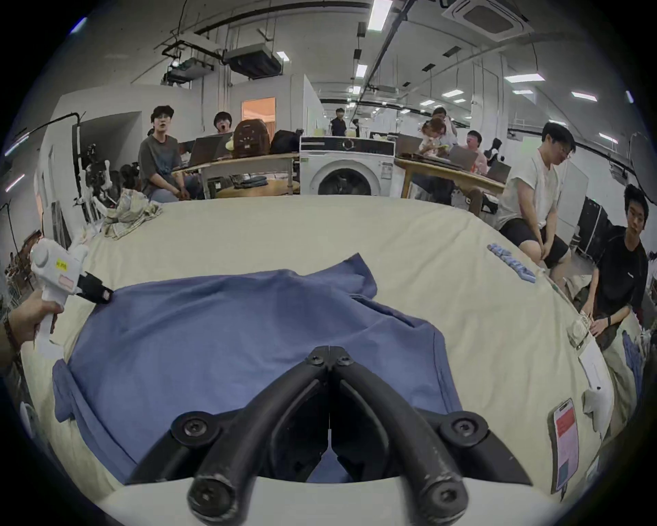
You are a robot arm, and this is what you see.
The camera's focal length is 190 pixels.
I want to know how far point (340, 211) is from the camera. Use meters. 0.644 meters
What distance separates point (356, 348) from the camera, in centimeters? 20.2 centimeters
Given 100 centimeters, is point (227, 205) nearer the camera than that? yes
